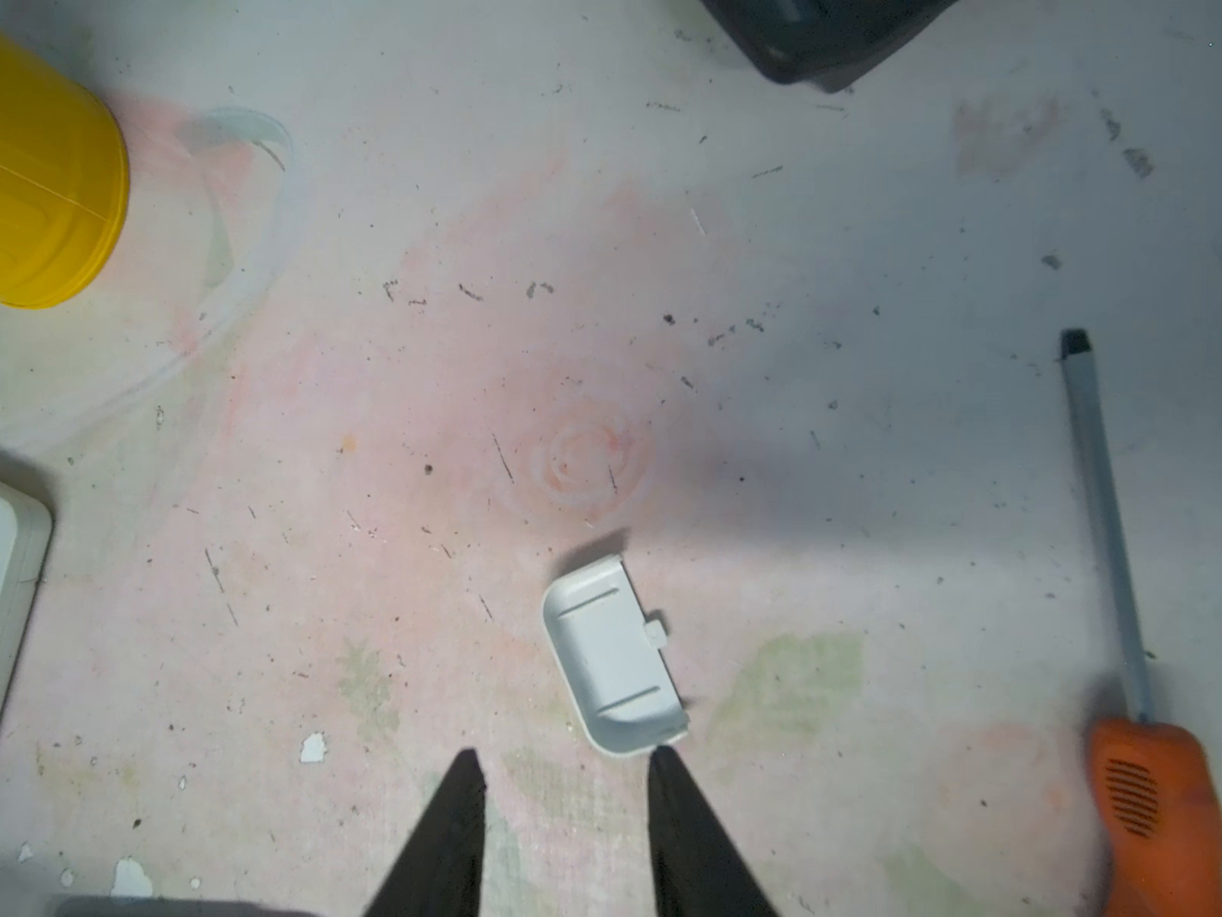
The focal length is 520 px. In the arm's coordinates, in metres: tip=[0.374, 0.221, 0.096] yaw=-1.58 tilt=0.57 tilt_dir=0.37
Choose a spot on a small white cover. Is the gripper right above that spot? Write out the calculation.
Small white cover: pixel (613, 659)
Where the gripper would land: (606, 658)
Offset right in the picture: about 0.002 m
Offset up in the picture: about 0.000 m
Picture right, in the arm's axes = (cos(yaw), sin(yaw)) = (cos(-1.58), sin(-1.58)) = (-0.009, -1.000)
Picture up, in the arm's axes = (-sin(yaw), cos(yaw)) = (1.000, -0.009)
Move = offset right * picture right + offset up * picture up = 0.002 * (-0.009, -1.000) + 0.000 * (1.000, -0.009) = (0.000, -0.002) m
Target = tip + move = (0.374, 0.221) + (0.000, -0.002) = (0.374, 0.219) m
Distance to move = sqrt(0.000^2 + (-0.002)^2) = 0.002 m
Lined up (within 0.02 m)? 0.002 < 0.02, so yes
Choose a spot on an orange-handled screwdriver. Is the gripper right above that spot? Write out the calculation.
Orange-handled screwdriver: pixel (1154, 802)
Where the gripper would land: (606, 658)
Offset right in the picture: about 0.137 m
Offset up in the picture: about -0.023 m
Picture right, in the arm's axes = (cos(yaw), sin(yaw)) = (cos(-1.58), sin(-1.58)) = (-0.009, -1.000)
Picture up, in the arm's axes = (-sin(yaw), cos(yaw)) = (1.000, -0.009)
Move = offset right * picture right + offset up * picture up = 0.137 * (-0.009, -1.000) + (-0.023) * (1.000, -0.009) = (-0.024, -0.137) m
Target = tip + move = (0.374, 0.221) + (-0.024, -0.137) = (0.350, 0.084) m
Distance to move = sqrt((-0.024)^2 + (-0.137)^2) = 0.139 m
Lined up (within 0.02 m)? 0.139 >= 0.02, so no
